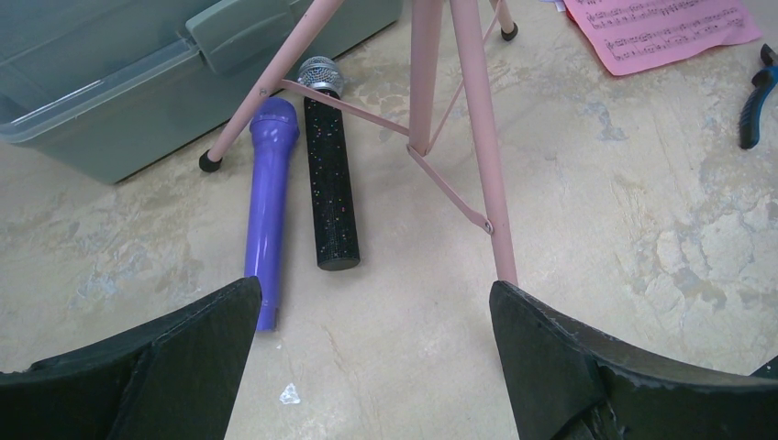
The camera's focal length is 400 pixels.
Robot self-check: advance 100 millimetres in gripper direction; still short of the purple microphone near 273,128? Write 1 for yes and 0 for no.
1
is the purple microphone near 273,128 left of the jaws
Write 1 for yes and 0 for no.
1
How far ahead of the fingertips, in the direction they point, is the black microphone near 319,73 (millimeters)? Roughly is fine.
Roughly 309 millimetres.
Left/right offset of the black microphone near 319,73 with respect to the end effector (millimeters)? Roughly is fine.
Left by 70 millimetres.
